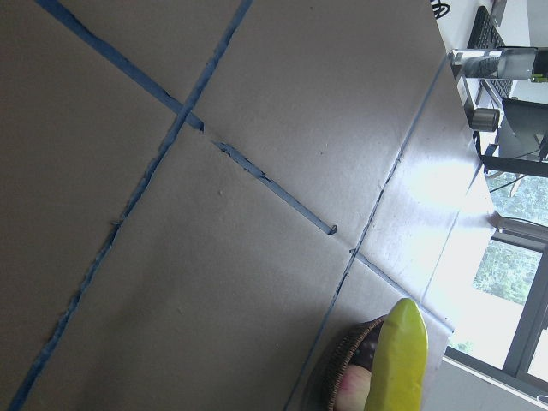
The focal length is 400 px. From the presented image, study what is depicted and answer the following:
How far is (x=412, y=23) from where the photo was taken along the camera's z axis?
597 mm

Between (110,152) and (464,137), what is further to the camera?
(464,137)

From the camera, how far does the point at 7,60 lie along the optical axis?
24.6cm

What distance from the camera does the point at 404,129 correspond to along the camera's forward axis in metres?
0.663

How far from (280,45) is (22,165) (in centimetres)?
26.7

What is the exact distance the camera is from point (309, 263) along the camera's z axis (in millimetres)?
549

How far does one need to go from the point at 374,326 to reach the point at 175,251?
1.347 feet

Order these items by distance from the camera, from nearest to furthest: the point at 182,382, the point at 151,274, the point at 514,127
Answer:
the point at 151,274, the point at 182,382, the point at 514,127

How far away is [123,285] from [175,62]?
0.635 feet

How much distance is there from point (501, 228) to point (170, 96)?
4.130 feet

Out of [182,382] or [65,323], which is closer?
[65,323]

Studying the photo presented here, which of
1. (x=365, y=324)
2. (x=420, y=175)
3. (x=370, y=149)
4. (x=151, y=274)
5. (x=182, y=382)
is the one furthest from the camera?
(x=420, y=175)

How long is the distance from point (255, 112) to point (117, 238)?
18.3cm

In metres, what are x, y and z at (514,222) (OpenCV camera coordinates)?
(0.757, 0.045, 1.256)

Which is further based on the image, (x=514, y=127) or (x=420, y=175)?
(x=514, y=127)

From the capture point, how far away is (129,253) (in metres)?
0.340

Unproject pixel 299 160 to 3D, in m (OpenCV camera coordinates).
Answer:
(0.030, -0.057, 0.479)

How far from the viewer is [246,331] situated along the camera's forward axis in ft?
1.586

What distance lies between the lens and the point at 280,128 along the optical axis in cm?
44.2

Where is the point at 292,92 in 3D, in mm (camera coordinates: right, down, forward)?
(20, -128, 442)

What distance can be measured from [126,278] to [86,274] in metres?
0.036

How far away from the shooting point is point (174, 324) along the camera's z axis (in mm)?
397

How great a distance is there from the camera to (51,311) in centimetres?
30.3
